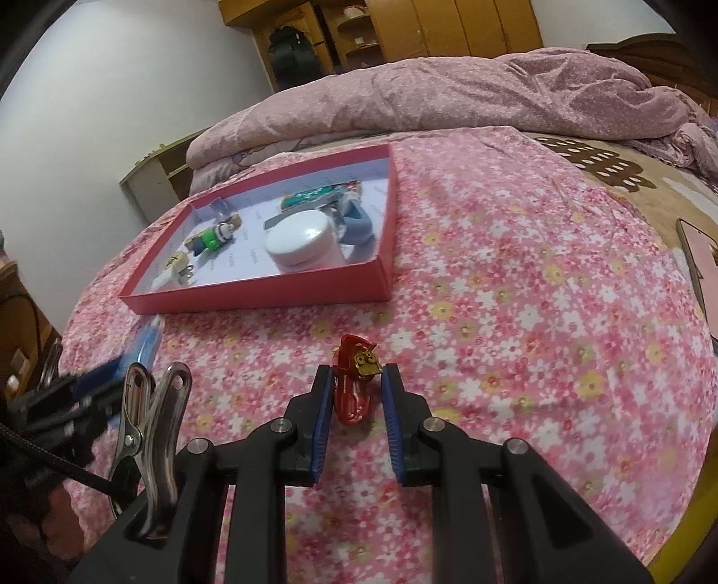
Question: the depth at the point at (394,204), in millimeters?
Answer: 191mm.

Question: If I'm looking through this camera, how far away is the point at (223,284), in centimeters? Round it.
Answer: 16cm.

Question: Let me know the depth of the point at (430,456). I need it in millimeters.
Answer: 68mm.

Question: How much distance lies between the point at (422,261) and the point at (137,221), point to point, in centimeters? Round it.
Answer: 179cm.

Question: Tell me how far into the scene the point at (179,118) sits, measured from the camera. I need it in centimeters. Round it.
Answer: 137cm.

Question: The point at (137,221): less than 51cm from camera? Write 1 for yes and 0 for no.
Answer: 0

